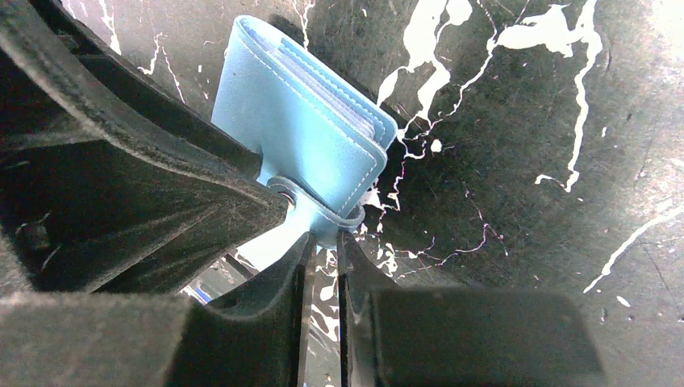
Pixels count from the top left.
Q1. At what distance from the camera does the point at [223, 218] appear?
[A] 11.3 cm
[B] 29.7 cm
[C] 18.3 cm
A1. [A]

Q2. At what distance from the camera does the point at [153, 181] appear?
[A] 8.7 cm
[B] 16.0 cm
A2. [A]

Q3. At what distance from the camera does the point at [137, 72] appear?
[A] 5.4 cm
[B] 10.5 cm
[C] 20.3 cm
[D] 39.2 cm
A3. [B]

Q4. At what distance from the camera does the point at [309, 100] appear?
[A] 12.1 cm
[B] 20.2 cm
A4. [A]

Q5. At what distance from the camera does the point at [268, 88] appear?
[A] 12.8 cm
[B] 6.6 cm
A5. [A]

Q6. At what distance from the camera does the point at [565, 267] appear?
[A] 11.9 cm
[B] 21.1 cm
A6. [A]

